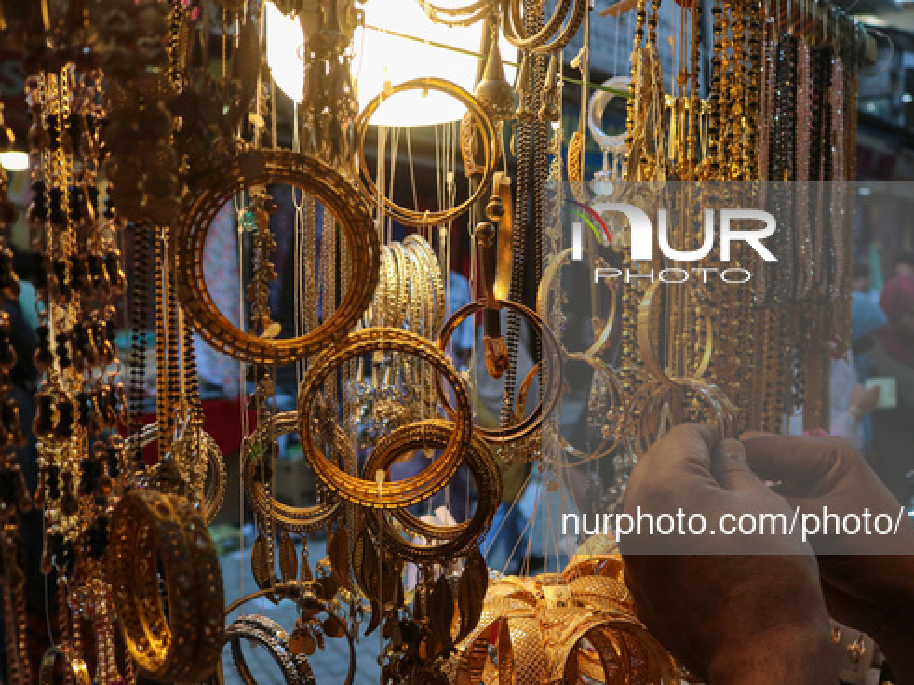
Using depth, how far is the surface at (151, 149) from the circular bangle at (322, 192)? 0.065 m
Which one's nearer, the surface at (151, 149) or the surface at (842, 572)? the surface at (151, 149)
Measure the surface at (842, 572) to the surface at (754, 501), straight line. 0.069 m
